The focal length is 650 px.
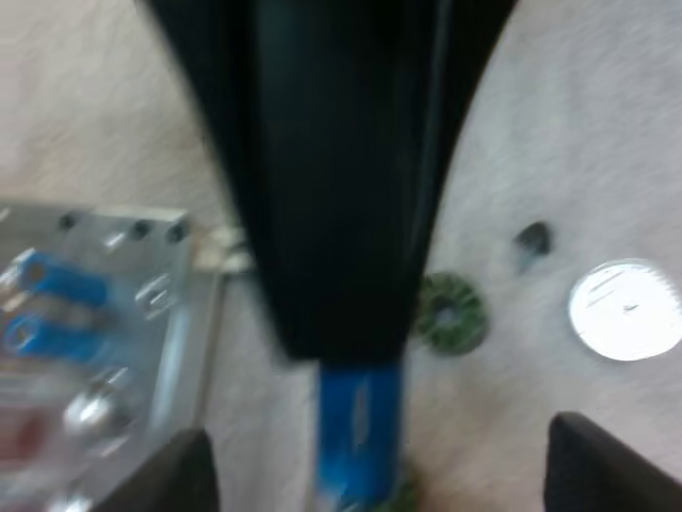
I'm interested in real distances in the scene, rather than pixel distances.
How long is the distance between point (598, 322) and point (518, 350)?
48 millimetres

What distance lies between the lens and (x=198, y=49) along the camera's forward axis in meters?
0.078

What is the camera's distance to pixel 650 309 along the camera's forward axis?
1.033ft

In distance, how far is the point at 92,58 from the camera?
0.464m

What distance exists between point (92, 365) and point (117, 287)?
0.141 ft

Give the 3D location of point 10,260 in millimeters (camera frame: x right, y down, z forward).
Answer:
(-195, -4, 371)

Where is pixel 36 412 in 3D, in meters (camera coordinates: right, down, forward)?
(-0.168, 0.077, 0.347)

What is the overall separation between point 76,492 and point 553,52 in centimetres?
35.8

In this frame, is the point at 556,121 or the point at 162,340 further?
the point at 556,121

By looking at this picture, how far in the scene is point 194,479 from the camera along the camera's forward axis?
0.301ft

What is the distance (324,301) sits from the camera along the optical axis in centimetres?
9.8

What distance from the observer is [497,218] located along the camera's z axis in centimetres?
37.2

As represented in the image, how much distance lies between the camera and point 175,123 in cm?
43.6

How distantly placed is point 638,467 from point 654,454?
0.915ft

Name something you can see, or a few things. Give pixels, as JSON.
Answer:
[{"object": "green ring", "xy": [453, 314]}]

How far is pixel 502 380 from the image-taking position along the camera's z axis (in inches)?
13.81

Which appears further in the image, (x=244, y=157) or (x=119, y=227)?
(x=119, y=227)

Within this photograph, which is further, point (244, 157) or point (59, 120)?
point (59, 120)
